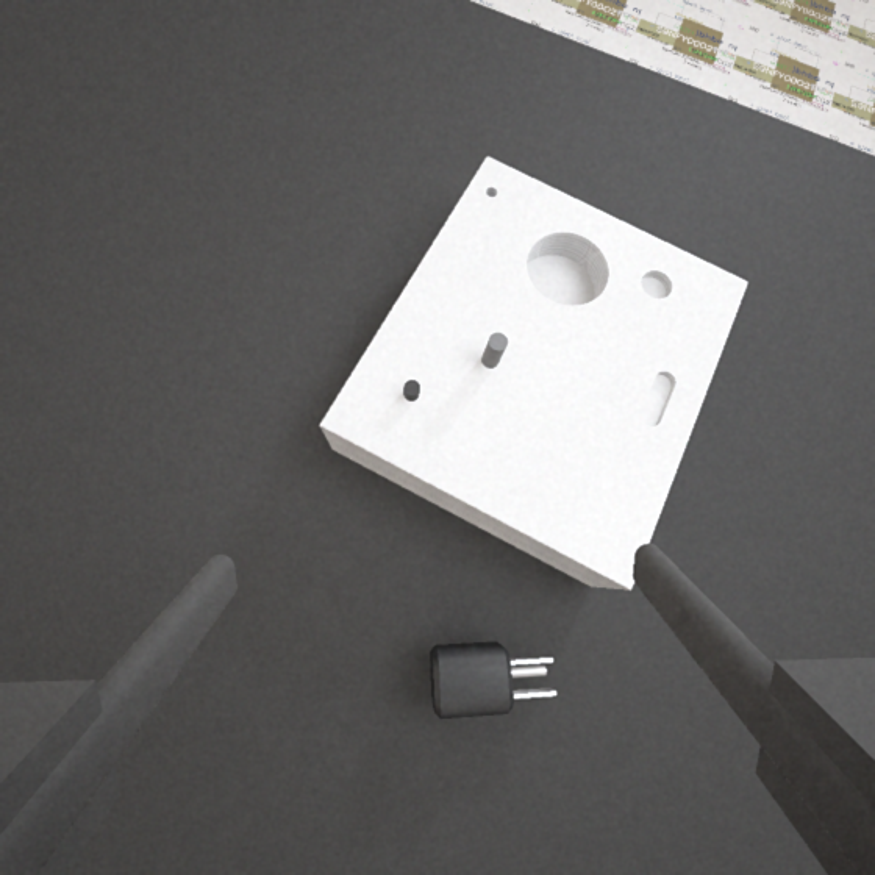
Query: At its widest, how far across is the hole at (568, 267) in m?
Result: 0.040
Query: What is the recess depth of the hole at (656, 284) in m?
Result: 0.006
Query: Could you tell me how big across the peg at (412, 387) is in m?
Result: 0.007
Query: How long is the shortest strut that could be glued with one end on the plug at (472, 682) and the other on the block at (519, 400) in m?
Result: 0.038
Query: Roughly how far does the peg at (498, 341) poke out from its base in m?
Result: 0.019
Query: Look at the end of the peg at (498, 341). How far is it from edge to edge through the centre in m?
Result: 0.008
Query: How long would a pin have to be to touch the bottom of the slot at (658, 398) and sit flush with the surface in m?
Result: 0.004
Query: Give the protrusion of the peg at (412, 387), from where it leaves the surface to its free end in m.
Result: 0.008
